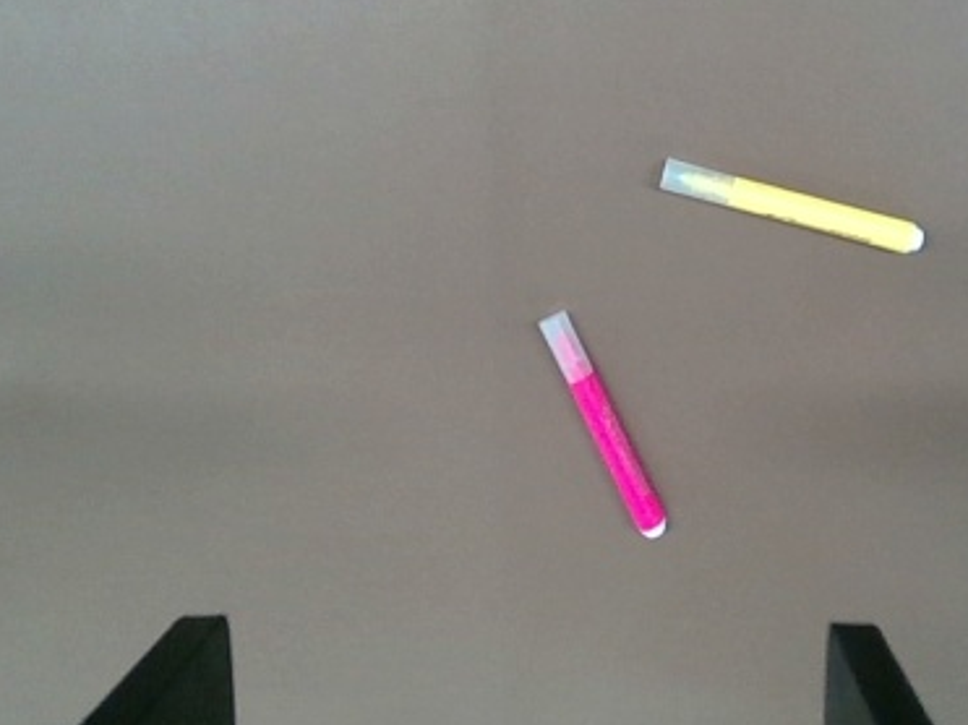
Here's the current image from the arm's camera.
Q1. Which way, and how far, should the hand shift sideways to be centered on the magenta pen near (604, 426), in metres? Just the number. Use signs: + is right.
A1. 0.013

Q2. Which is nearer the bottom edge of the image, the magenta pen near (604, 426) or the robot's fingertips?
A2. the robot's fingertips

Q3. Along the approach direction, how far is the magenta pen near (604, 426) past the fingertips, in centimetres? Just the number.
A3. 36.3

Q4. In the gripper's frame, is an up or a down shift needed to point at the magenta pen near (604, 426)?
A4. down

